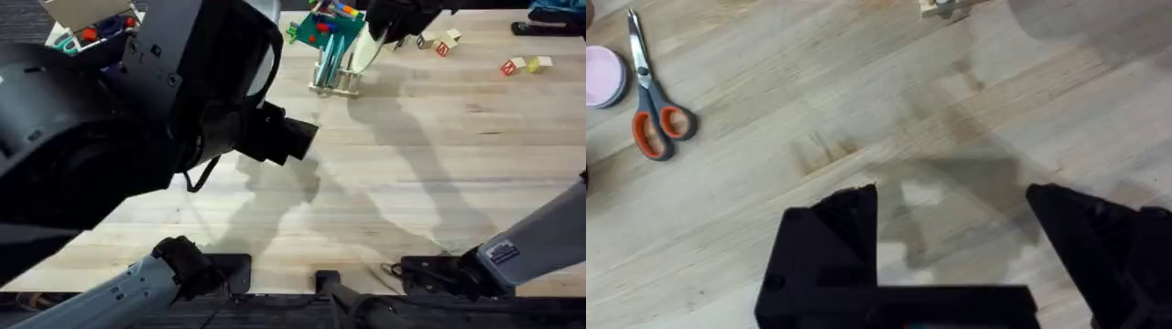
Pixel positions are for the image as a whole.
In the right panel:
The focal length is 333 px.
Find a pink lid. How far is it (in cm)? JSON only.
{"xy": [604, 75], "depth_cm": 43.2}
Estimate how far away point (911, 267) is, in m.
0.39
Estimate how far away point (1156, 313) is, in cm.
10.8
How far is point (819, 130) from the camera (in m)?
0.41
